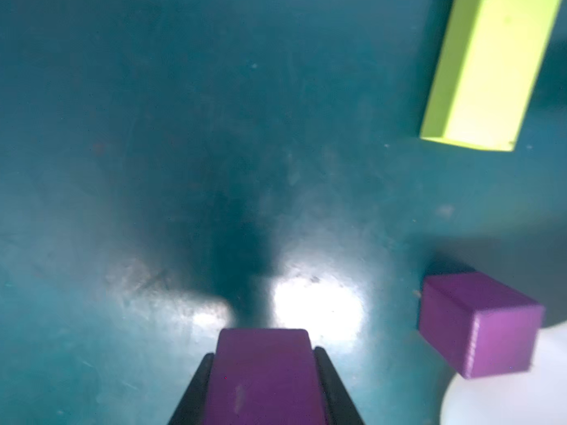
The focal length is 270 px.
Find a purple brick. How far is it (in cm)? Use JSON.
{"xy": [264, 383], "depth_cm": 7.4}
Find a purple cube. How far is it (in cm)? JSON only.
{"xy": [479, 321], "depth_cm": 10.3}
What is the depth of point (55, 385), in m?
0.12
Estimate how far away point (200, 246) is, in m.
0.12
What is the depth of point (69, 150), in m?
0.10
